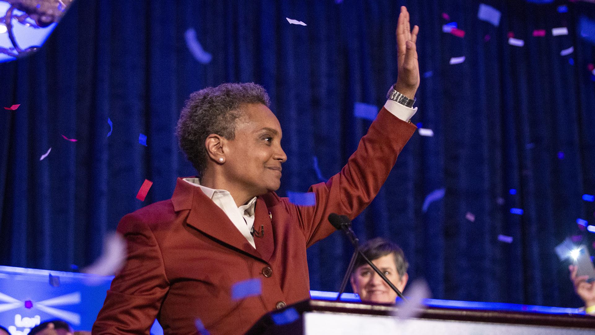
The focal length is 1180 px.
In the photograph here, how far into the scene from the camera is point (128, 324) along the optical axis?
2598 millimetres

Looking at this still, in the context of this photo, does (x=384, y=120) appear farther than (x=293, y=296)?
Yes

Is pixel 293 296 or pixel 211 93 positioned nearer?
pixel 293 296

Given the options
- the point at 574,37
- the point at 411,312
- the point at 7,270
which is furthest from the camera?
the point at 574,37

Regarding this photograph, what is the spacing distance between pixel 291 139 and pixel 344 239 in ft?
1.99

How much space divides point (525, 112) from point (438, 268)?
4.17ft

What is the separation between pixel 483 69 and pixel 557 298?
137cm

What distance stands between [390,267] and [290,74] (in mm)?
1367

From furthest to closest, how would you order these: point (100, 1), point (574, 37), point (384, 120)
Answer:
point (574, 37) > point (100, 1) > point (384, 120)

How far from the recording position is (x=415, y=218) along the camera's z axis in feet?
21.0

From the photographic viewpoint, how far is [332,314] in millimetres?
1570

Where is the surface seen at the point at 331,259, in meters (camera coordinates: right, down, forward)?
(0.17, 0.45, 5.85)

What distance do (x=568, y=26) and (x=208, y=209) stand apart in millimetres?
4755

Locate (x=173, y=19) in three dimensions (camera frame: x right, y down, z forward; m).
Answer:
(-0.60, -0.71, 5.72)

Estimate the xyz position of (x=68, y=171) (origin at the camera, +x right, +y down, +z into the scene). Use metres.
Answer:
(-0.99, 0.02, 5.13)

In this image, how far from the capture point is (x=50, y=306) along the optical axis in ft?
14.8

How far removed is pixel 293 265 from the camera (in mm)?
2967

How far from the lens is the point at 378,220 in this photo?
19.9 feet

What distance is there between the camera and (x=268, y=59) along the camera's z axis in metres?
5.91

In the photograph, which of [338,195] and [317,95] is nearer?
[338,195]

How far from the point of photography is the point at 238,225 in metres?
3.06

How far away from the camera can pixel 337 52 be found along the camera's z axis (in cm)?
636

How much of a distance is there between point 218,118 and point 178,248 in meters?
0.64
